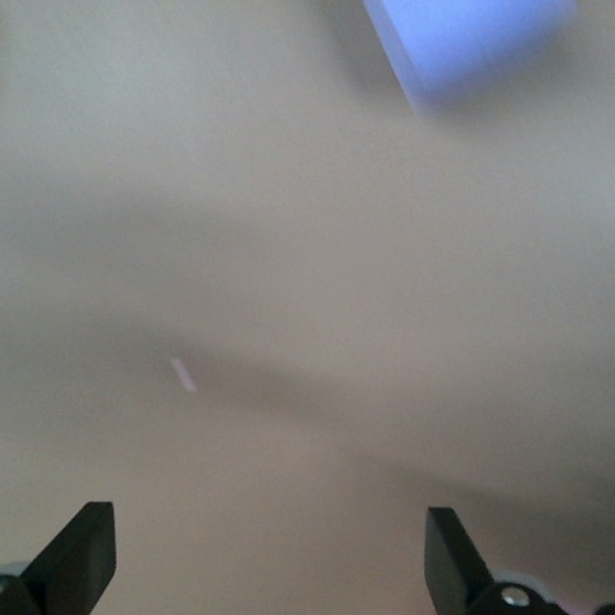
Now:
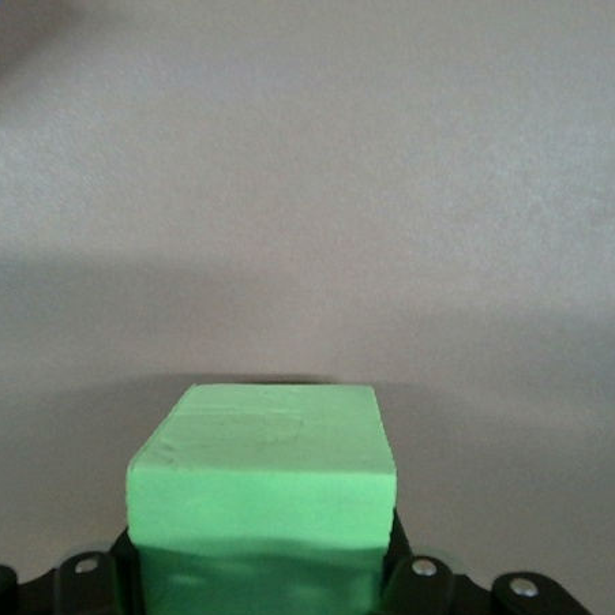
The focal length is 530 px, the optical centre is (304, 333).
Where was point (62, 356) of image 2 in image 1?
[486, 317]
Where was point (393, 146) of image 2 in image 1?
out of view
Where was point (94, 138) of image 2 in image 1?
[563, 170]
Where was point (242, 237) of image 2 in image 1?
out of view
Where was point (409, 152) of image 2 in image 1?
out of view
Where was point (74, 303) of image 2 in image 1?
[508, 282]
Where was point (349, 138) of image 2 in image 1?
out of view
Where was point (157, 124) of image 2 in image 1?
[613, 169]
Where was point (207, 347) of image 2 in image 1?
[595, 333]
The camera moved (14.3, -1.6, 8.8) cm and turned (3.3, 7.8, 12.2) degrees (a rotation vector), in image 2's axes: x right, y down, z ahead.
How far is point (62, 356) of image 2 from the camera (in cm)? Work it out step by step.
Match in image 1: (486, 317)
Lens distortion: small
Corrected for the turn = (486, 317) rotated by (-3.3, -7.8, -12.2) degrees = (405, 318)
Parallax in x = 405 − 62 = 343 px
Pixels from centre = 405 − 304 = 101 px
Depth = (focal length × move right − pixels from centre × move ahead) ÷ parallax = (530 × 14.3 − 101 × 8.8) ÷ 343 = (7579 − 888.8) ÷ 343 = 6690.2 ÷ 343 = 19.5 cm
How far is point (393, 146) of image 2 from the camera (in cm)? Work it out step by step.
Match in image 1: out of view, so can't triangulate
Depth by eye ≈ 18.4 cm
